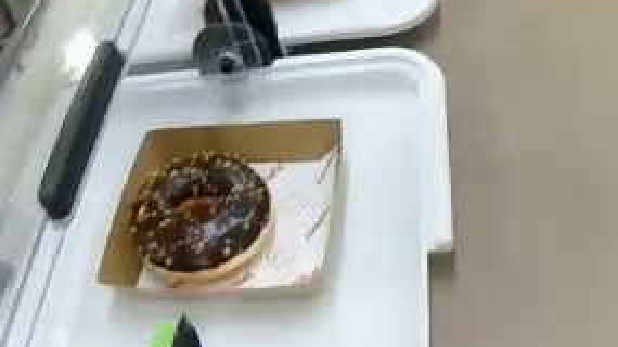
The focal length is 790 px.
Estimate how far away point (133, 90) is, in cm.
60.3
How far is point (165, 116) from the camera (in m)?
0.59
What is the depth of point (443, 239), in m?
0.44
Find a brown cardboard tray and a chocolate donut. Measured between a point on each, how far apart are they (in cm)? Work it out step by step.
Brown cardboard tray: at (295, 155), depth ≈ 53.3 cm
Chocolate donut: at (200, 211), depth ≈ 48.9 cm
Offset across the image ≈ 6.7 cm
Depth offset = 53.3 - 48.9 = 4.4 cm
Distance = √(offset across the image² + depth offset²) = √(6.7² + 4.4²) = 8.0 cm
